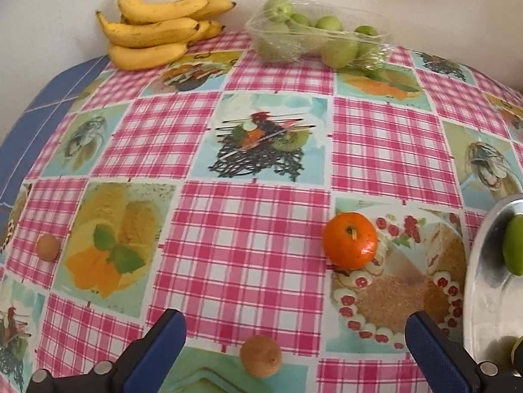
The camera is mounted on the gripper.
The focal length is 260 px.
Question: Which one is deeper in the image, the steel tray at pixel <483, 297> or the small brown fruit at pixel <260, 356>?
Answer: The steel tray is the more distant one.

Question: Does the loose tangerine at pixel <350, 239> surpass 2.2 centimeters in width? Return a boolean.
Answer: true

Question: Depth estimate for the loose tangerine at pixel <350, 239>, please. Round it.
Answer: Maybe 16 centimeters.

